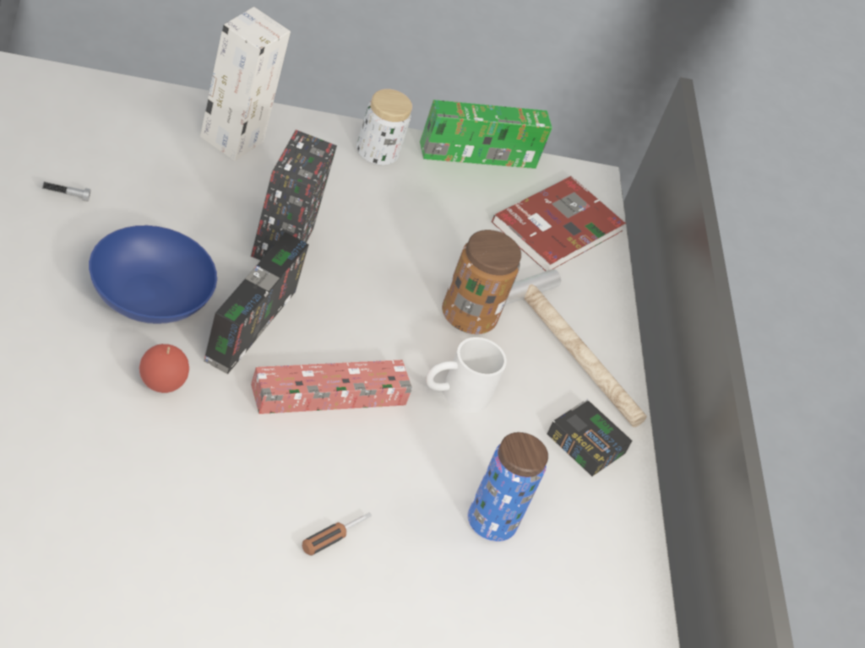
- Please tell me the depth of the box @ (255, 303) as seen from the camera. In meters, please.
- 2.23m.
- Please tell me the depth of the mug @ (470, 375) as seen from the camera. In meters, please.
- 2.28m.
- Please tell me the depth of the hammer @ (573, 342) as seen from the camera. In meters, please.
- 2.43m.
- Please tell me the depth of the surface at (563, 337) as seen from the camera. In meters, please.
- 2.44m.
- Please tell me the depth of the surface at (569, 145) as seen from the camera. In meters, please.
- 4.28m.
